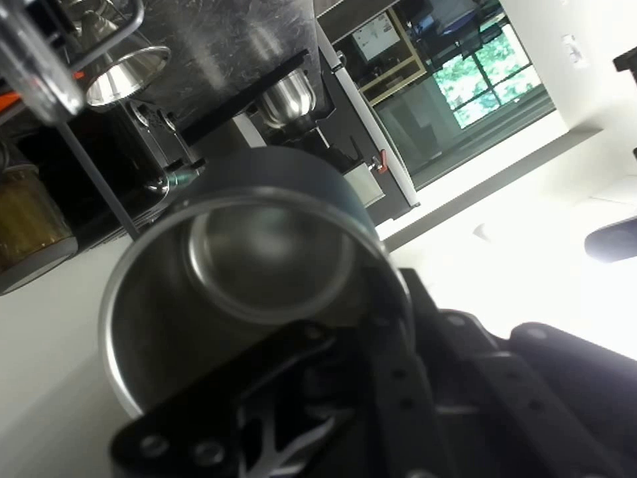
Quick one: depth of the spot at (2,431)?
I'd estimate 56.6 cm.
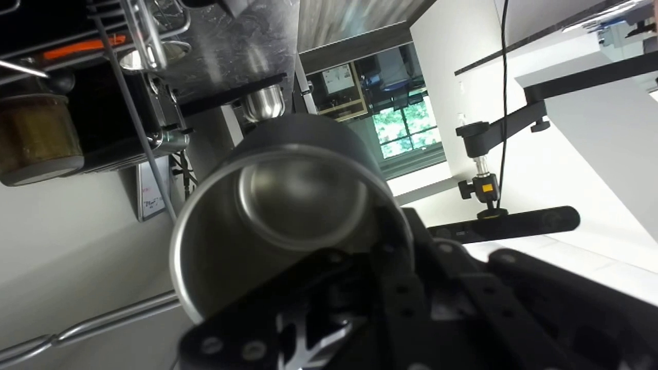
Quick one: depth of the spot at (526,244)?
I'd estimate 338.8 cm.
